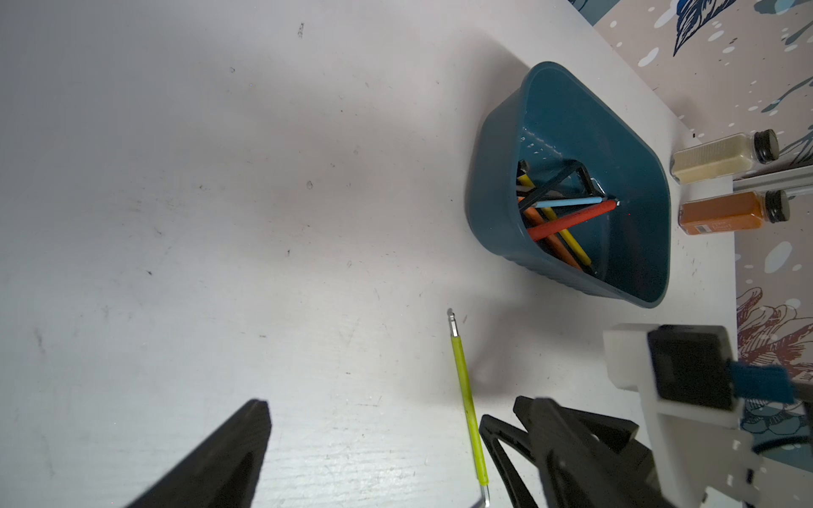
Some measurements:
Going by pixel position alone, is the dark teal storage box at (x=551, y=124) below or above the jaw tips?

Above.

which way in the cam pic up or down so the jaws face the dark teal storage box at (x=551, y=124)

Up.

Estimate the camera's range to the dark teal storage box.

290 millimetres.

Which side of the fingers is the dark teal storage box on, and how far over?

Right: 153 millimetres.

